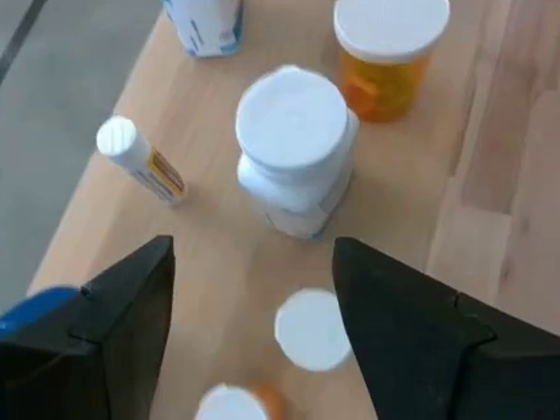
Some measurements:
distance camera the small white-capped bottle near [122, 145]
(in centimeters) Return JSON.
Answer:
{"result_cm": 18}
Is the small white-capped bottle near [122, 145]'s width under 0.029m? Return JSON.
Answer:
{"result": true}
